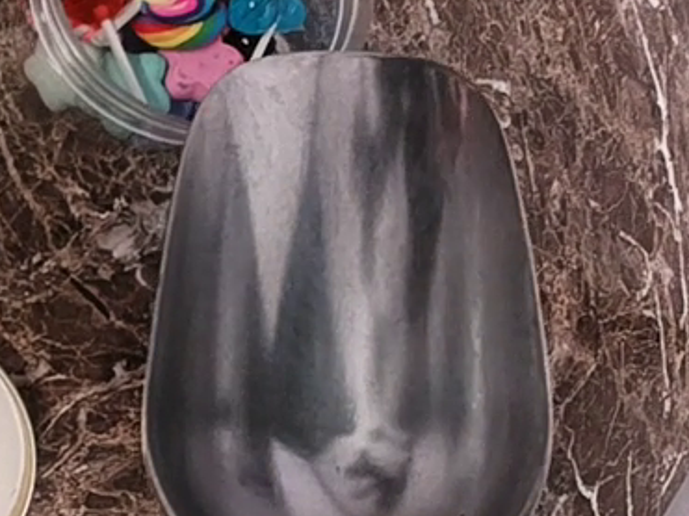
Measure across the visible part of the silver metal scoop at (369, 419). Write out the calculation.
True size ≈ 6.5 cm
Edges: (145, 419), (550, 419)
Apparent size = 550 - 145 = 405 px
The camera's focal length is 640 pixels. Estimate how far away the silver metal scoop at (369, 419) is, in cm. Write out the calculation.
Distance = focal length * true size / apparent size = 640 * 6.5 / 405 = 10.3 cm
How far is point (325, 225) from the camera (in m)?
0.108
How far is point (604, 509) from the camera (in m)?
0.395
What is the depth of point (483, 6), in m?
0.252
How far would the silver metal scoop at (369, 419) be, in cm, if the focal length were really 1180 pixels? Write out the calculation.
Distance = focal length * true size / apparent size = 1180 * 6.5 / 405 = 18.9 cm
